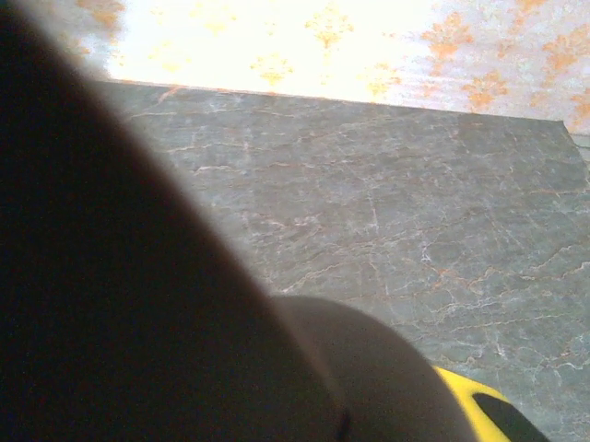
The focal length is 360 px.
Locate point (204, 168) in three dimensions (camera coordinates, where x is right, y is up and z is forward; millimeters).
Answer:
(-110, 57, 418)

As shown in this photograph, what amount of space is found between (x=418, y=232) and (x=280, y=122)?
8.90 inches

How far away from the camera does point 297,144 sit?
44.9 centimetres

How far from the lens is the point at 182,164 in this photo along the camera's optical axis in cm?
42.1

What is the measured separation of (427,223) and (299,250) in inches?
5.60

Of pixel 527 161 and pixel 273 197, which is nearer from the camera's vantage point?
pixel 273 197

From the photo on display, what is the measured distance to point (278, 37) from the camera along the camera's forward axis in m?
0.45

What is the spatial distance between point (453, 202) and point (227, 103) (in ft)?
1.04

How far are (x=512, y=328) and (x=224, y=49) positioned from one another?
17.99 inches

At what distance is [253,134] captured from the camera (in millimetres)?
457

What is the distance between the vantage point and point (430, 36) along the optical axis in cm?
43.0

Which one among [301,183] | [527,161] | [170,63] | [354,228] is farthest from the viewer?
[170,63]

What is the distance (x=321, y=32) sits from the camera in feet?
1.45

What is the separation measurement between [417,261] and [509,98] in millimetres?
292

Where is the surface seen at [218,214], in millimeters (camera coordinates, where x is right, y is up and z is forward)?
(-85, 4, 380)

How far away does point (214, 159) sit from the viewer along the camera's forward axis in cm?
42.8

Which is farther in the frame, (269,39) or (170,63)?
(170,63)

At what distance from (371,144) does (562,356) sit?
292 mm

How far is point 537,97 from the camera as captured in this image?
47.5 centimetres

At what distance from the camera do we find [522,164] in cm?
44.4

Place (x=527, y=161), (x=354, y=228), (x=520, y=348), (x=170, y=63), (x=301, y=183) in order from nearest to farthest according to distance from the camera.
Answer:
(x=520, y=348), (x=354, y=228), (x=301, y=183), (x=527, y=161), (x=170, y=63)

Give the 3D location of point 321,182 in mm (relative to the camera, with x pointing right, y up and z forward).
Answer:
(26, 40, 412)

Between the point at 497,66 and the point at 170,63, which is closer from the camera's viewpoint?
the point at 497,66
